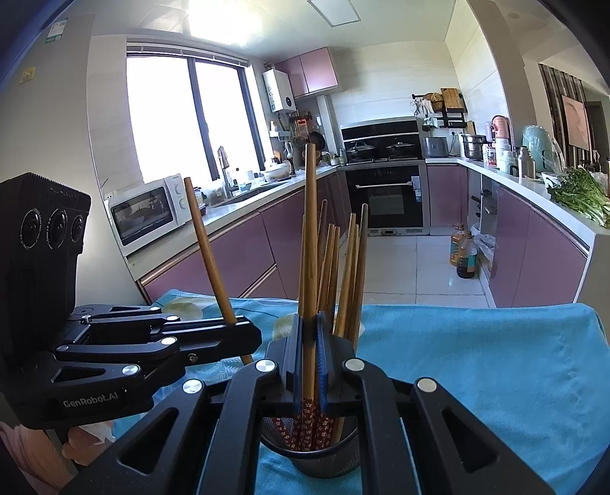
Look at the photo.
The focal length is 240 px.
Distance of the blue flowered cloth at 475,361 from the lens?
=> The camera is separated from the blue flowered cloth at 475,361 by 8.2 in.
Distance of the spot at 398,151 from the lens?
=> The camera is separated from the spot at 398,151 by 80.2 in.
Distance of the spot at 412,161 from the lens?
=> The camera is separated from the spot at 412,161 by 74.8 in.
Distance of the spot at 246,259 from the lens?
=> The camera is separated from the spot at 246,259 by 43.0 in.
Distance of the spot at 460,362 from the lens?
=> The camera is separated from the spot at 460,362 by 8.5 in.
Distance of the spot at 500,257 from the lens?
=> The camera is separated from the spot at 500,257 by 37.9 in.
